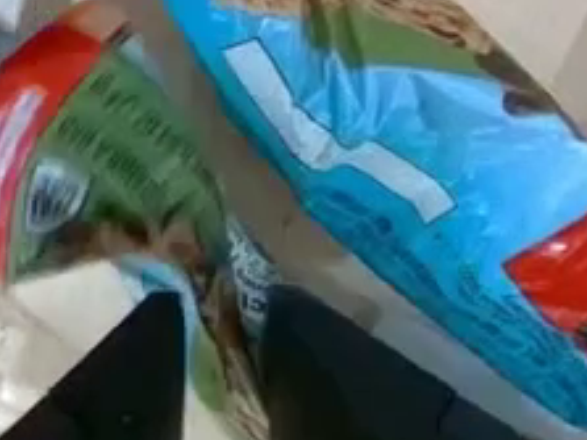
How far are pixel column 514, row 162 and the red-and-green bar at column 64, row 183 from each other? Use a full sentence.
The estimated distance from the red-and-green bar at column 64, row 183 to pixel column 514, row 162 is 5.3 centimetres.

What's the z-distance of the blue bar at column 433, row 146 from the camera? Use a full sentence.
Looking through the camera, the blue bar at column 433, row 146 is about 10.5 centimetres away.

